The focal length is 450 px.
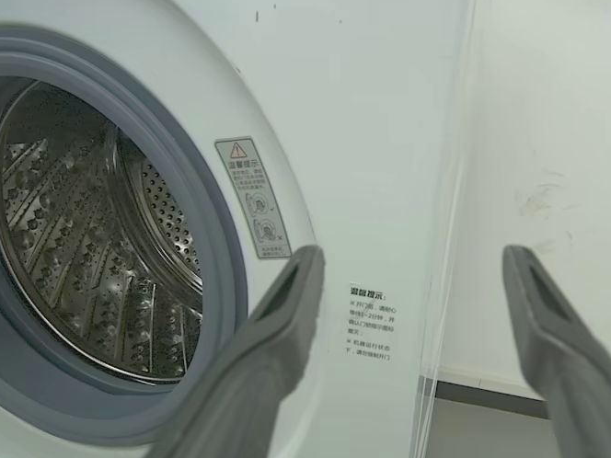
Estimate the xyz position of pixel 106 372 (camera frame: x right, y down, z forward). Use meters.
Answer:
(-0.209, 0.154, 0.536)

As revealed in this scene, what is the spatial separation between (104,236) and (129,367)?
258 millimetres

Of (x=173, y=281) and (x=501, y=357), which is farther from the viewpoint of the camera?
(x=501, y=357)

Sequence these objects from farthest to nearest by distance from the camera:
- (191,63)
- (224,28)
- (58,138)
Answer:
1. (58,138)
2. (191,63)
3. (224,28)

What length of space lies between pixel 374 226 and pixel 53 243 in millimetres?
575

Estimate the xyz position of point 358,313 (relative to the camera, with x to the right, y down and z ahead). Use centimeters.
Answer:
(3.3, 5.3, 28.5)

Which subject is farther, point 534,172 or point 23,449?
point 534,172

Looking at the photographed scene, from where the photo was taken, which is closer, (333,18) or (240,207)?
(333,18)

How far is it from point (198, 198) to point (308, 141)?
0.10 metres

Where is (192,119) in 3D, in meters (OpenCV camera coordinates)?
(-0.070, -0.071, 0.313)

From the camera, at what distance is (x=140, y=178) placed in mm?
790

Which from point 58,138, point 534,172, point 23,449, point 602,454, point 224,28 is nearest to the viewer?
point 602,454

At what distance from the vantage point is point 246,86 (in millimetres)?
276

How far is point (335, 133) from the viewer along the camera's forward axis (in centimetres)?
25.9

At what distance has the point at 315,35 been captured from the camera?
0.25 metres

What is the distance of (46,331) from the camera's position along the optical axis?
21.88 inches

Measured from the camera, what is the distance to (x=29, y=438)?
0.48 m

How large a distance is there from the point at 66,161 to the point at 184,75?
492mm

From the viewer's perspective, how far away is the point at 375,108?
24.7cm

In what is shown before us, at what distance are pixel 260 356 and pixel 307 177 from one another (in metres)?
0.20

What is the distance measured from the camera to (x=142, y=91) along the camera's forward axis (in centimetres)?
32.1

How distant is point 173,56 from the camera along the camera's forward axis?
30.4cm

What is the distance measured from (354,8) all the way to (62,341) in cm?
49.2
